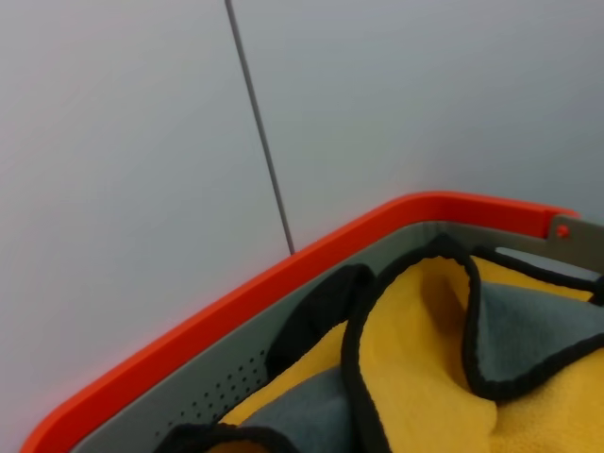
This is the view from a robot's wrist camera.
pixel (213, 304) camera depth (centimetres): 40.9
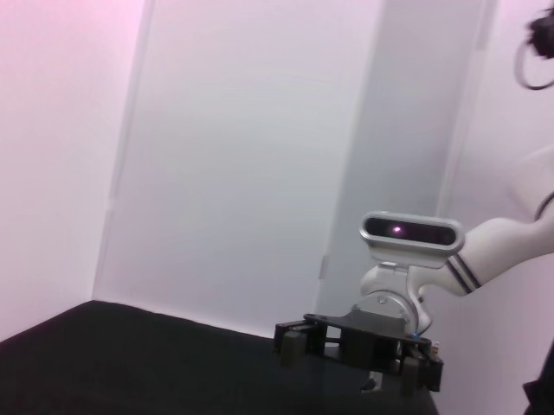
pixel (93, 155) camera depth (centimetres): 80.0
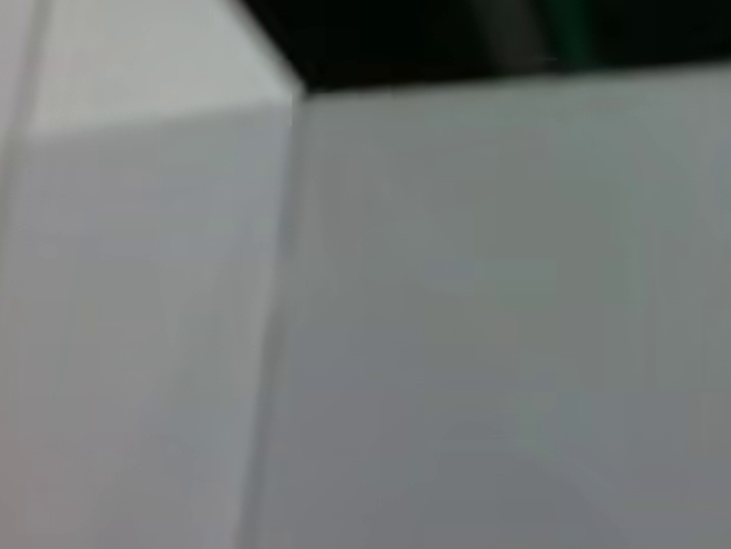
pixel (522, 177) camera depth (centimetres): 90.0
